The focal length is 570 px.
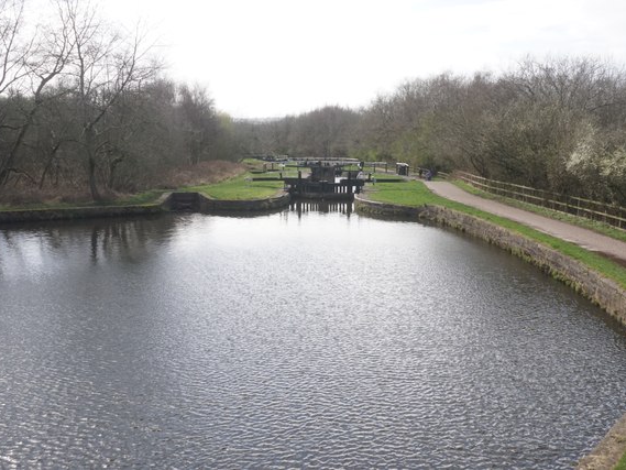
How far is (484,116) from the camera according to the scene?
35.9 metres

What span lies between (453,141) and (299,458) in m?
37.0

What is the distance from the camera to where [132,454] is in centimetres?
850

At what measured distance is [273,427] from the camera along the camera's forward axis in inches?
362

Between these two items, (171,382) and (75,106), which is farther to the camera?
(75,106)

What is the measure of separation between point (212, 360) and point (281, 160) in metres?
67.5

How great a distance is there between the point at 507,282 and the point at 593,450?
10.9 m

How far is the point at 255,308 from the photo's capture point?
1534 centimetres

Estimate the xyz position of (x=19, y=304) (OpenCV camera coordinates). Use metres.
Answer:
(-8.14, 1.92, 15.94)

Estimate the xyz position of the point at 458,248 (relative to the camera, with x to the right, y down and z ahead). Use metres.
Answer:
(6.14, 0.56, 23.97)

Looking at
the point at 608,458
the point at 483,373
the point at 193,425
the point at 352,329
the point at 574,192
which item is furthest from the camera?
the point at 574,192

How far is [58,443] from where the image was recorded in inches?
347

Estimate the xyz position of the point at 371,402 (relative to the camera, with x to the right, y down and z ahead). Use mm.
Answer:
(1030, 2952, 10037)

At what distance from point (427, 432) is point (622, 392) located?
411 cm

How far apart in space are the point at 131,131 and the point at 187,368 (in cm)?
2754

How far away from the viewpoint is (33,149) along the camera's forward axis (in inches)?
1420

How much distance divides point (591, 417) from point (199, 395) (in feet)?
22.2

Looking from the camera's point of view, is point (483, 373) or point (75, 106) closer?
point (483, 373)

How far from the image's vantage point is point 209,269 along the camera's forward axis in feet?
65.4

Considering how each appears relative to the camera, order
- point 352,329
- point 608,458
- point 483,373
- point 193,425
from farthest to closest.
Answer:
point 352,329 → point 483,373 → point 193,425 → point 608,458

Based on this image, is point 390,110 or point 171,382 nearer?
point 171,382

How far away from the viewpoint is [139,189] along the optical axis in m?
39.3

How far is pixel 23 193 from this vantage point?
3253 cm
